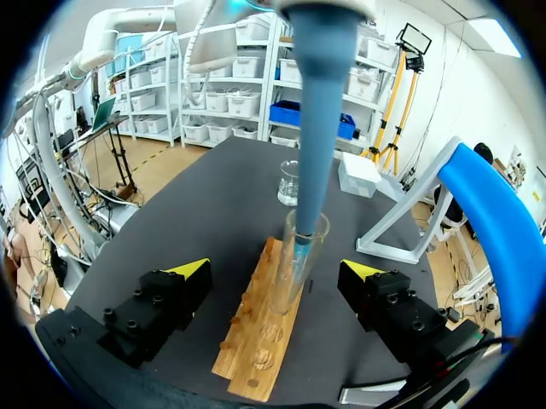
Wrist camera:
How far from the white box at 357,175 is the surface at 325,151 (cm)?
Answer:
approx. 42.4cm
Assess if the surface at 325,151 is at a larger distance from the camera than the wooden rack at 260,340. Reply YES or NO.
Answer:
NO
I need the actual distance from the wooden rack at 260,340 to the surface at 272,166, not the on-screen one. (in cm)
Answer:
approx. 46.4cm
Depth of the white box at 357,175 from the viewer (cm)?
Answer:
approx. 43.4cm
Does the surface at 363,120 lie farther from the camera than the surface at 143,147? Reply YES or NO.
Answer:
NO
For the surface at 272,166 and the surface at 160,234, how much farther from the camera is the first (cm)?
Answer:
approx. 23.7cm
